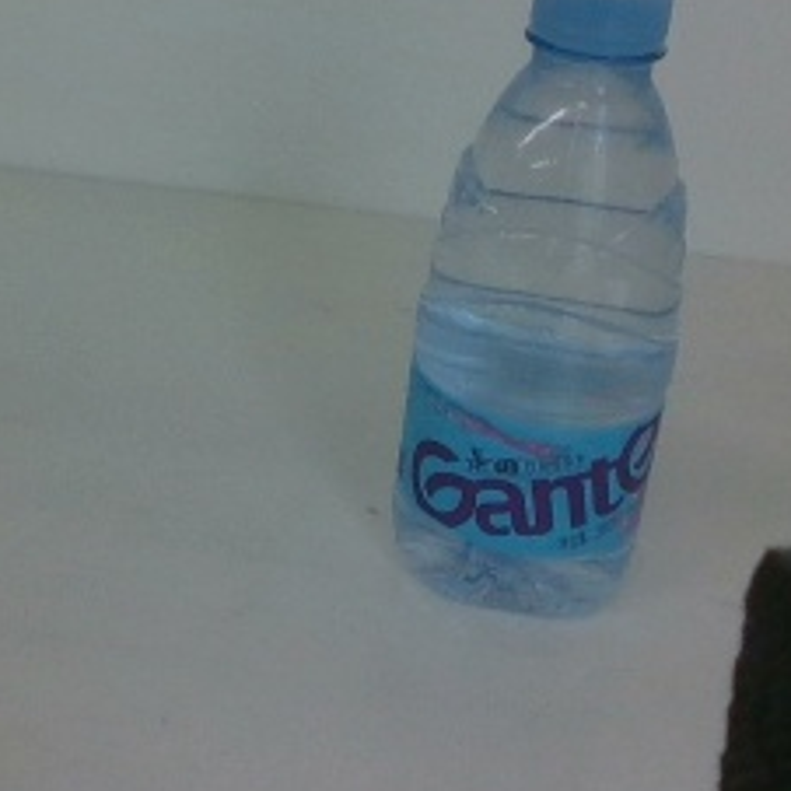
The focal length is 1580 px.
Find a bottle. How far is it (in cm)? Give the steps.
Pixel: (554, 281)
Edges: (432, 268), (677, 309)
Apparent size = √((677 - 432)² + (309 - 268)²) = 248 px
Real size ≈ 5.9 cm
Distance = focal length × real size / apparent size = 1580 × 5.9 / 248 = 37.6 cm
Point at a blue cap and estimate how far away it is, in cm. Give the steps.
Pixel: (600, 5)
Edges: (533, 1), (667, 24)
Apparent size = √((667 - 533)² + (24 - 1)²) = 136 px
Real size ≈ 3.0 cm
Distance = focal length × real size / apparent size = 1580 × 3.0 / 136 = 34.9 cm
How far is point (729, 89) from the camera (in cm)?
61.5
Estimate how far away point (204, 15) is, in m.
0.642
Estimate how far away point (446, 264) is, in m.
0.388
